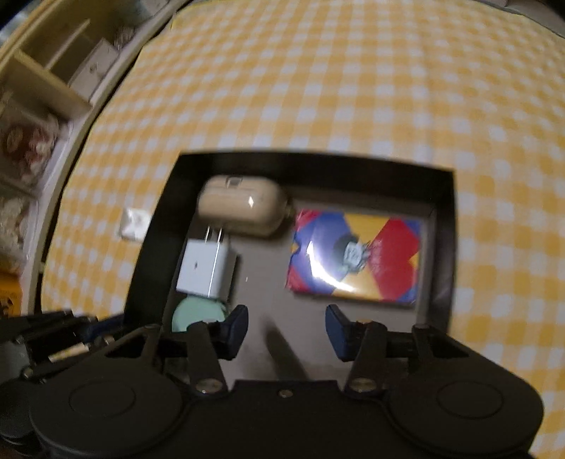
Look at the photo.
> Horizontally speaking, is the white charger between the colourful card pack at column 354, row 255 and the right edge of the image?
no
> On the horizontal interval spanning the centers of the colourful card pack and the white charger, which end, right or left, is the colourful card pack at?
right
